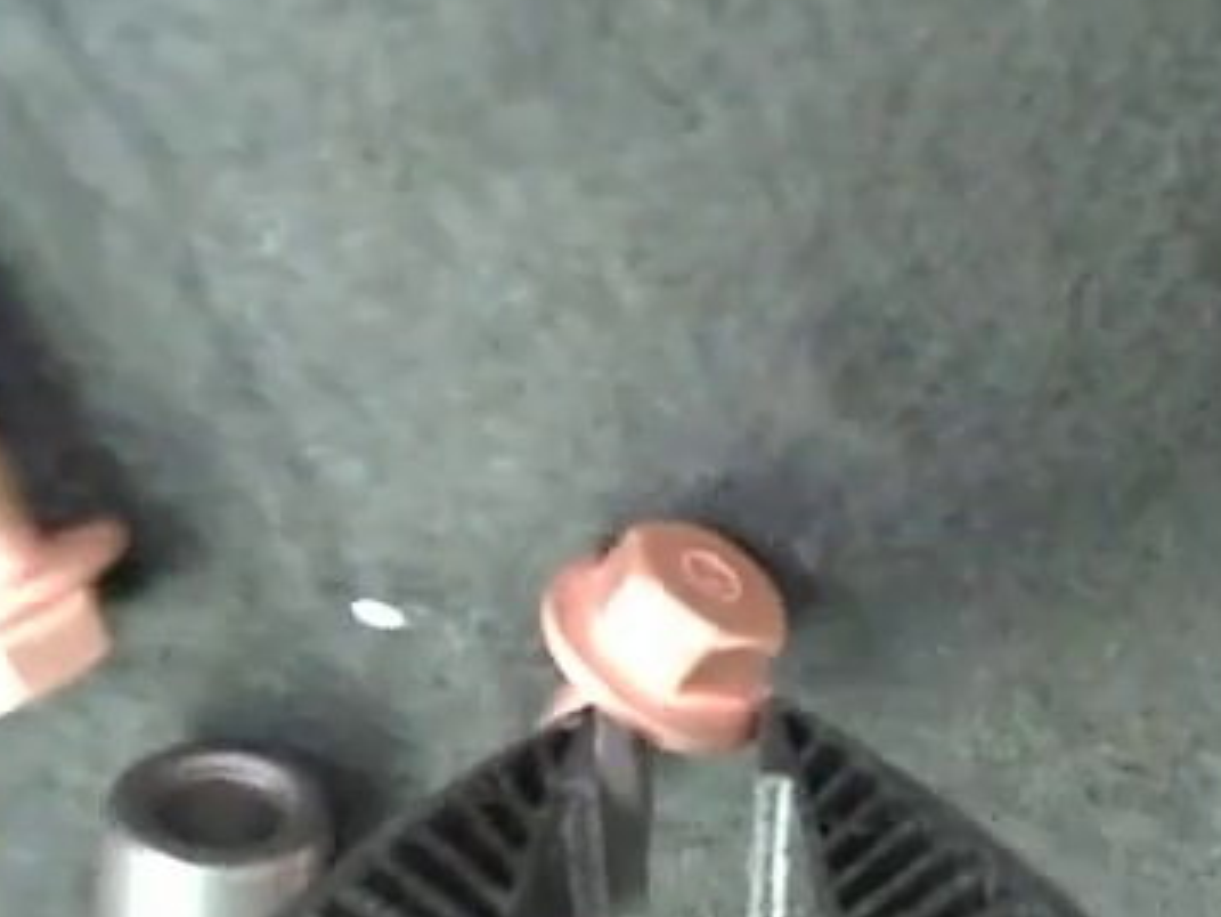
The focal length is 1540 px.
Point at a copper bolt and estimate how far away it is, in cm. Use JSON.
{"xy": [665, 631], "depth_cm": 11.4}
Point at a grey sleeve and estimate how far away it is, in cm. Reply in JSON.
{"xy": [193, 860], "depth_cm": 12.8}
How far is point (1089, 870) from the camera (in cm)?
14.5
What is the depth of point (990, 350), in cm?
12.2
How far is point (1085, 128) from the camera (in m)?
0.115
